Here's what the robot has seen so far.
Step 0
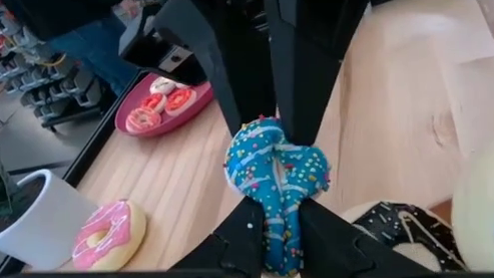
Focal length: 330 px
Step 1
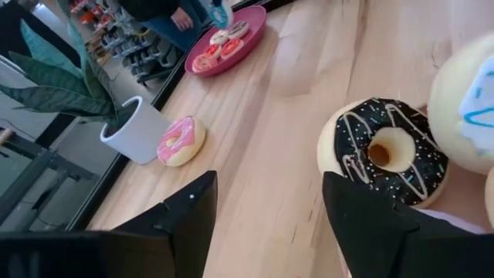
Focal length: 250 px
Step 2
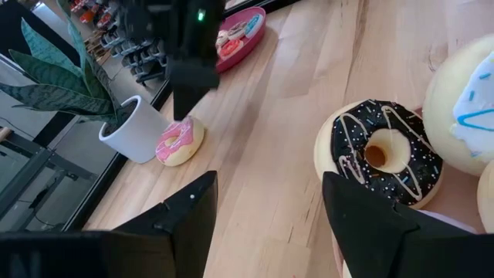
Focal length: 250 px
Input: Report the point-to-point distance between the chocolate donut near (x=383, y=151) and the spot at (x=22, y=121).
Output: 473.6 cm
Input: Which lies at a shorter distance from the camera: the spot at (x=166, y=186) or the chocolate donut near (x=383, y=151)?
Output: the chocolate donut near (x=383, y=151)
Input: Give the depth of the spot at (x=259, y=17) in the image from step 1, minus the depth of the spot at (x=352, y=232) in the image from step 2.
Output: 40.1 cm
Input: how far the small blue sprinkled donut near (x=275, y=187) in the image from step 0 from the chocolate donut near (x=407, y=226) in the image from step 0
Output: 10.2 cm
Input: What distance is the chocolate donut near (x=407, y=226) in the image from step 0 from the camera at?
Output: 16.2 cm
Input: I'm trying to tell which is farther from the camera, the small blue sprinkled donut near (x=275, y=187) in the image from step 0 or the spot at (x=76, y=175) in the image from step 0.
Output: the spot at (x=76, y=175) in the image from step 0
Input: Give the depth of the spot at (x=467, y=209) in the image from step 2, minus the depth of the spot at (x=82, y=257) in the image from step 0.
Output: -15.0 cm
